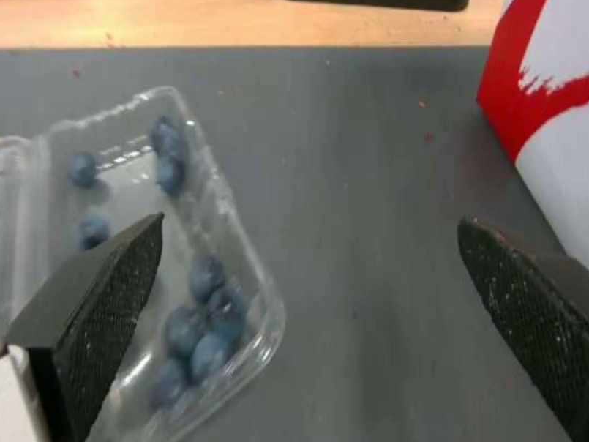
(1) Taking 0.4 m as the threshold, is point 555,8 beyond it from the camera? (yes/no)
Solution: no
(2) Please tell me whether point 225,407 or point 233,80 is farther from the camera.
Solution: point 233,80
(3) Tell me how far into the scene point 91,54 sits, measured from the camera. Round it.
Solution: ~0.38 m
